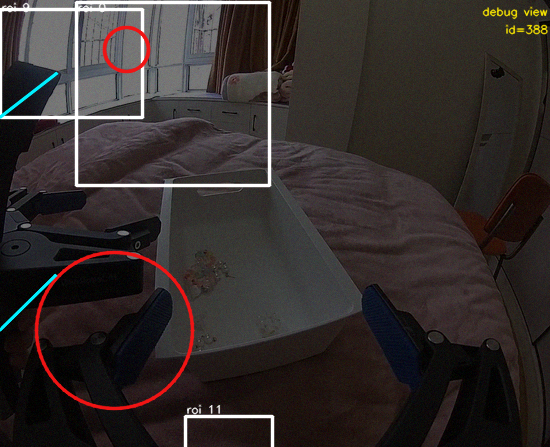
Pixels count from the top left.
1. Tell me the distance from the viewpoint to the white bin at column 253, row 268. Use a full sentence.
From the viewpoint of this photo, the white bin at column 253, row 268 is 34.8 cm away.
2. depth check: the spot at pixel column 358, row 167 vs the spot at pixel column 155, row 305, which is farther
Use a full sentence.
Given the spot at pixel column 358, row 167 and the spot at pixel column 155, row 305, the farther one from the lens is the spot at pixel column 358, row 167.
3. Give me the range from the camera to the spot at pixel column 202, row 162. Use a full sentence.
From where the picture was taken, the spot at pixel column 202, row 162 is about 61.8 cm away.
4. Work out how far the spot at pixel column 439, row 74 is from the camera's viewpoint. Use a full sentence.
The distance between the camera and the spot at pixel column 439, row 74 comes out to 90.2 cm.
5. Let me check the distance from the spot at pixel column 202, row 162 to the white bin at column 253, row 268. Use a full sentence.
Going straight from the spot at pixel column 202, row 162 to the white bin at column 253, row 268 covers 39.7 cm.
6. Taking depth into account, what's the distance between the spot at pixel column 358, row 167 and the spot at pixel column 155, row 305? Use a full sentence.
Going straight from the spot at pixel column 358, row 167 to the spot at pixel column 155, row 305 covers 71.7 cm.
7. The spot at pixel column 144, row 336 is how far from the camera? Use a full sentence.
The z-distance from the camera to the spot at pixel column 144, row 336 is 7.9 cm.
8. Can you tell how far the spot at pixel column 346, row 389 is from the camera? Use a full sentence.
The estimated depth of the spot at pixel column 346, row 389 from the camera is 20.2 cm.
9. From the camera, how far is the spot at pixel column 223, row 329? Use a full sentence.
The camera is separated from the spot at pixel column 223, row 329 by 26.3 cm.
